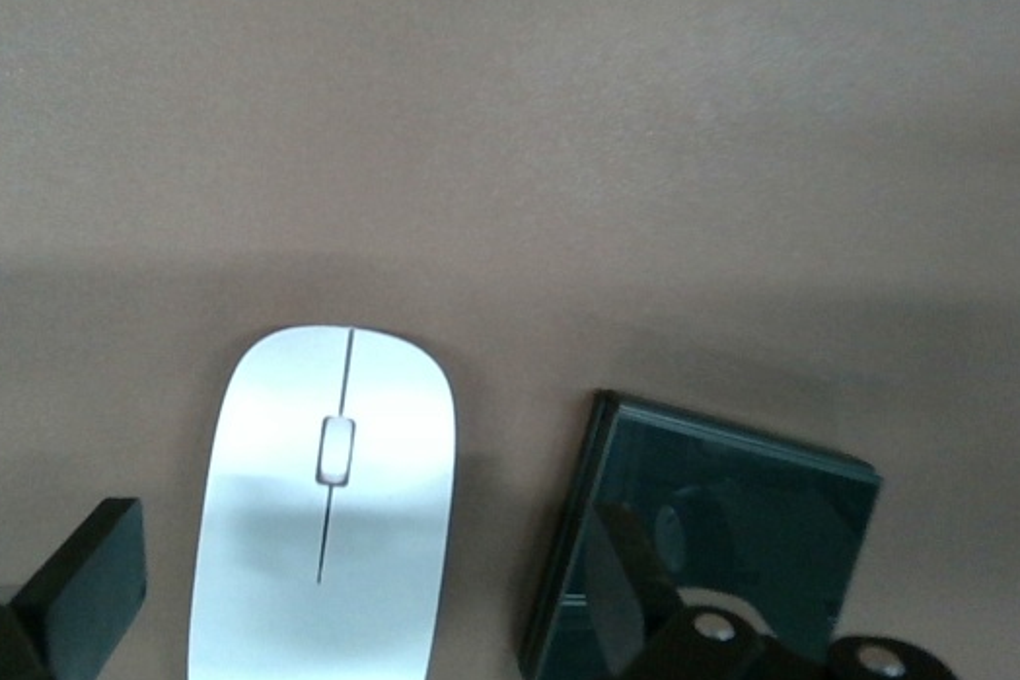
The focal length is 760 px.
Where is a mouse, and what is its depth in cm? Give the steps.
Pixel: (331, 470)
Opposite edges: (201, 516), (445, 543)
Size in pixels = sqrt((445 - 201)**2 + (543 - 516)**2) = 245 px
Actual size ~ 5.6 cm
Depth = focal length * actual size / size in pixels = 760 * 5.6 / 245 = 17.4 cm
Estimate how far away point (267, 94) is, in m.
0.19
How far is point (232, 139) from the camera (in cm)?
18.7
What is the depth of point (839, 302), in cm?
19.7
